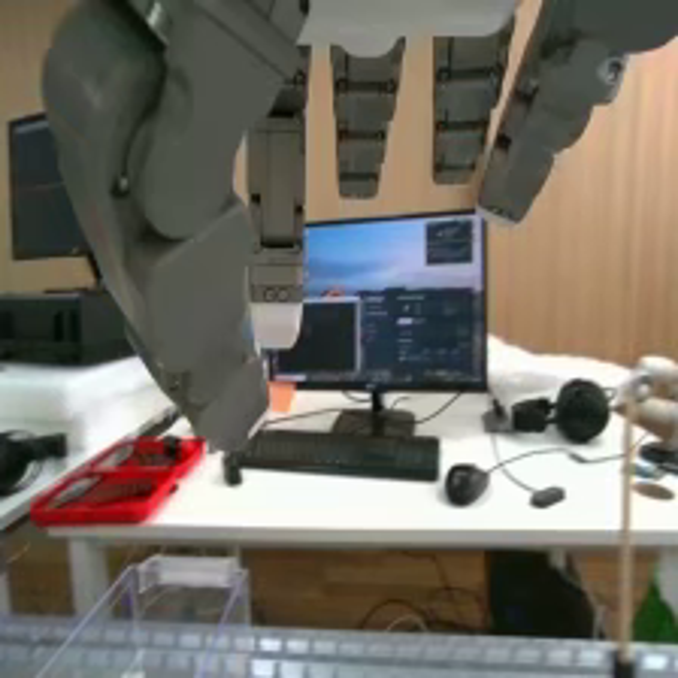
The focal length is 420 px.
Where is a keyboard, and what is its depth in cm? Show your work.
Location: (270, 449)
Edges: (246, 450), (437, 459)
Span in pixels = √((437 - 246)² + (459 - 450)²) = 191 px
Physical span ≈ 40.6 cm
Depth = focal length · physical span / span in pixels = 420 · 40.6 / 191 = 89.3 cm
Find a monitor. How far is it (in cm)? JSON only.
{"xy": [391, 301], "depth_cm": 100.9}
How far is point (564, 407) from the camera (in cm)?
91.0
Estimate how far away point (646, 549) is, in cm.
62.5
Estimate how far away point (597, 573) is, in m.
1.726
